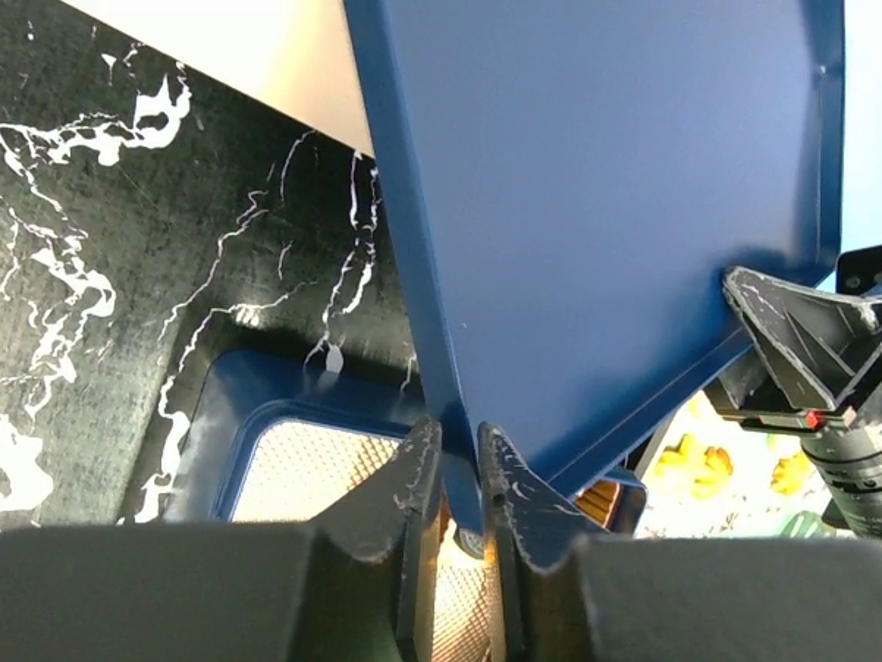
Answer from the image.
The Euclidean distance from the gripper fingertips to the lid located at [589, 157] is 10.8 cm.
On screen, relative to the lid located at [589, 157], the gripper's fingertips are lower.
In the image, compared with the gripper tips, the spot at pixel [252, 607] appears lower.
